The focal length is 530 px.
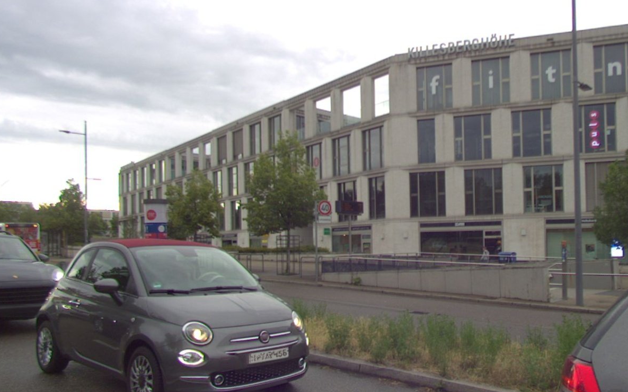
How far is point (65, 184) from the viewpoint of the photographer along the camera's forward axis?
158 ft

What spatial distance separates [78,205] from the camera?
1870 inches

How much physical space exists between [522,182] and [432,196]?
319 inches

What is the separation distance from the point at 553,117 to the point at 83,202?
38647 mm

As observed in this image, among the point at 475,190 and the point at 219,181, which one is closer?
the point at 475,190

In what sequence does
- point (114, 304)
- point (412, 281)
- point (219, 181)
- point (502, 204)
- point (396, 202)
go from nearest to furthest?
point (114, 304) → point (412, 281) → point (502, 204) → point (396, 202) → point (219, 181)

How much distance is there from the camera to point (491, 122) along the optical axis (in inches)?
1489

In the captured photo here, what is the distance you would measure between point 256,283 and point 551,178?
3484 cm

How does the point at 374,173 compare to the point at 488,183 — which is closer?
the point at 488,183

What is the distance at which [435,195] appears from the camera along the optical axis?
39.3 metres

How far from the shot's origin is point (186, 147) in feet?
248

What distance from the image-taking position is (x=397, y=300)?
1596cm

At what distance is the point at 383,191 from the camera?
4141 cm

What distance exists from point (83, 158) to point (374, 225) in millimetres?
22444

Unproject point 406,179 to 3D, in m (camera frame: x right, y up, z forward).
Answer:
(7.12, 1.23, 40.06)

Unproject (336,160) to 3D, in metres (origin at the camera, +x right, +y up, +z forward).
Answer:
(2.10, 3.04, 47.25)

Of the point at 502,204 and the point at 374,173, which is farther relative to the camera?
the point at 374,173

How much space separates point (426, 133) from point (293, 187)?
872 inches

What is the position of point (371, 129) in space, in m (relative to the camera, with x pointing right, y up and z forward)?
(4.72, 5.25, 43.02)

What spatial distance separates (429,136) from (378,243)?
9.65m

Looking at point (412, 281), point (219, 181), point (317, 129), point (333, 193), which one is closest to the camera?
point (412, 281)

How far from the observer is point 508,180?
36.8 meters

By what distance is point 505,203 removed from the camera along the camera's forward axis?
121ft
